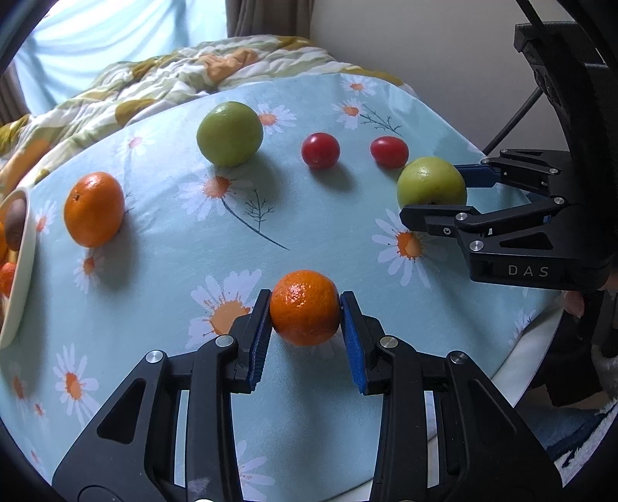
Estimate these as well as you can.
Question: Does a 1.7 cm opening suffice to grasp the small round orange mandarin across its width? True or false?
Answer: False.

Question: Estimate the camera's range to the small round orange mandarin. Use centimeters.
Answer: 9.8

Question: Tell me the distance from the viewpoint to the daisy-print blue tablecloth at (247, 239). Use centimeters.
Answer: 15.7

